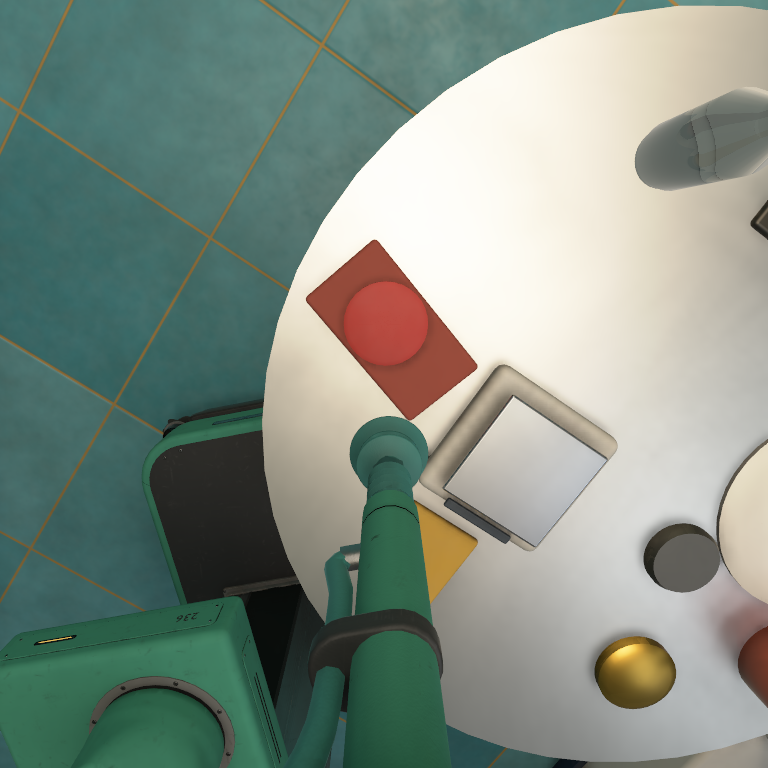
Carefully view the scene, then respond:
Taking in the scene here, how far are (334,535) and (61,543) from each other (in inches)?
47.50

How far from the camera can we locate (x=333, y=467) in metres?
0.653

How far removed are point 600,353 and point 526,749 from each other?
55.3 centimetres

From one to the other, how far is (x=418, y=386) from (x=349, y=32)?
39.22 inches

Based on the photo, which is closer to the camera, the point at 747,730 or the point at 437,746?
the point at 437,746

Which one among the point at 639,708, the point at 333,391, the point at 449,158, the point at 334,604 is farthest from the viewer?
the point at 639,708

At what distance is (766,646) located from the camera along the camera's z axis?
27.02 inches

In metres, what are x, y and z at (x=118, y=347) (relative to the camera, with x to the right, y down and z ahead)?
(-0.669, -0.092, 1.383)

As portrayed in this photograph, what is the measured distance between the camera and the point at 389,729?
0.287 feet

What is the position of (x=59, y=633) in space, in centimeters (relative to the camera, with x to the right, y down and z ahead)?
(-40.4, 31.1, 68.4)

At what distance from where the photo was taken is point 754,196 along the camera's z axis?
58.0cm

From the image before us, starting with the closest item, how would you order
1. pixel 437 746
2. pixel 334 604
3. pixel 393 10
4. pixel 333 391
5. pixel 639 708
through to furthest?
1. pixel 437 746
2. pixel 334 604
3. pixel 333 391
4. pixel 639 708
5. pixel 393 10

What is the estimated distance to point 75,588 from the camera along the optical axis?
154.7 centimetres

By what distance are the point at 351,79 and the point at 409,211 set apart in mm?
831

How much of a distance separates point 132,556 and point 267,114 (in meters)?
1.207

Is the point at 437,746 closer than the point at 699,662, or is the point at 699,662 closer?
the point at 437,746

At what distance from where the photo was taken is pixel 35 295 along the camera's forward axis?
1352 millimetres

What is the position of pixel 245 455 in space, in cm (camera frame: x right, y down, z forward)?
(-29.6, 15.3, 117.5)

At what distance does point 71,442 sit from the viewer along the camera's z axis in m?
1.443

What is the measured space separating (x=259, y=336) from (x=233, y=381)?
137mm

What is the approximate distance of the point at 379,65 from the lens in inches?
48.44

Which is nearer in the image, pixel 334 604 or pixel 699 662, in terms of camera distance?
pixel 334 604

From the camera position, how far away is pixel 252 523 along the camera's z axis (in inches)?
47.74
